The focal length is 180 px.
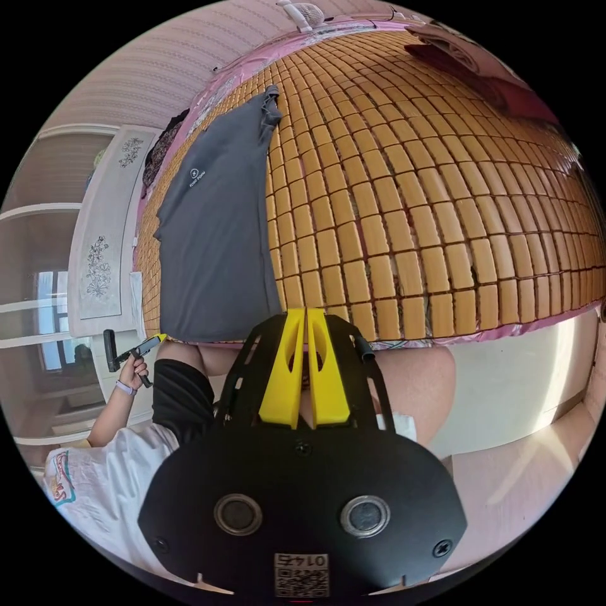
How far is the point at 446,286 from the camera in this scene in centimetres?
12.2

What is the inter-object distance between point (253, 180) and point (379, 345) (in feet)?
0.957

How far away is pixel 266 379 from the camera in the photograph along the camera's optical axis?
0.071 metres

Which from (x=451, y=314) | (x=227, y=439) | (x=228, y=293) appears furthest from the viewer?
(x=228, y=293)

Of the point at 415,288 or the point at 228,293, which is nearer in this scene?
the point at 415,288

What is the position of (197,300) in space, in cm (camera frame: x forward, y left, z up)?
(31.9, 20.6, 1.5)

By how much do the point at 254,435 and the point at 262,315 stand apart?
0.622 ft

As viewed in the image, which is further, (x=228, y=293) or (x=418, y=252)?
(x=228, y=293)

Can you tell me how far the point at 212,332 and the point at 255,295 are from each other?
136 mm

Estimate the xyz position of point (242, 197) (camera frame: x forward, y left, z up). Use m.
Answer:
(0.239, 0.092, 0.173)

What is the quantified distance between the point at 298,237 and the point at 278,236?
3.2cm

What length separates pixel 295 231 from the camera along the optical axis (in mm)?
197

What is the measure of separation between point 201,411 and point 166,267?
0.410m

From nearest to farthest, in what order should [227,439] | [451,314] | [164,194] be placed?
[227,439]
[451,314]
[164,194]

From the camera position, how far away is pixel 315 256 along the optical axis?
0.185 m

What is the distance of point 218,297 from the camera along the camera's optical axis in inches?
10.98

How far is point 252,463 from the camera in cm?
3.8

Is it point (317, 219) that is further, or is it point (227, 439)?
point (317, 219)

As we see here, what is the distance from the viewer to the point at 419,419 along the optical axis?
0.133 metres

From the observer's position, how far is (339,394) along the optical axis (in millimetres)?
65

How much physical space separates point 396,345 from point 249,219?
0.830ft

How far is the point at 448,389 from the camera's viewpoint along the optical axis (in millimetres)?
145

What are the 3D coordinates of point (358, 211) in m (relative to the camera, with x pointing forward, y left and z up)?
(0.158, -0.058, 0.097)
